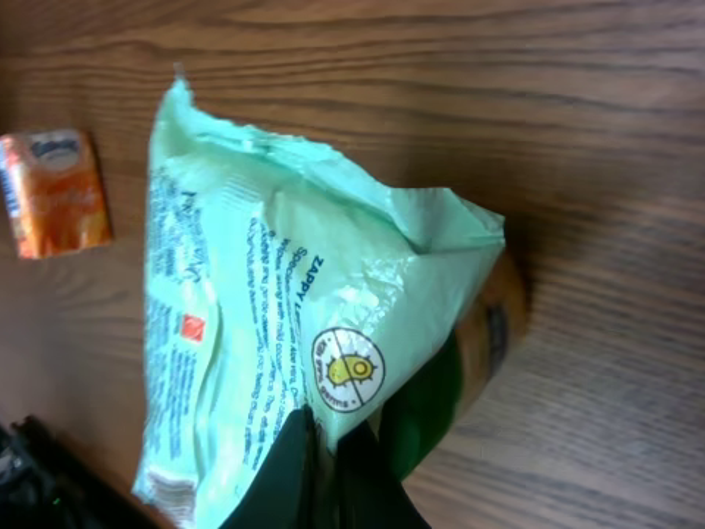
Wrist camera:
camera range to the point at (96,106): 0.296 m
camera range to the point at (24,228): 0.277 m
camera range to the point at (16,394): 0.524 m
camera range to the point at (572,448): 0.169 m
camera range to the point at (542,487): 0.179 m
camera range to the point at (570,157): 0.149 m
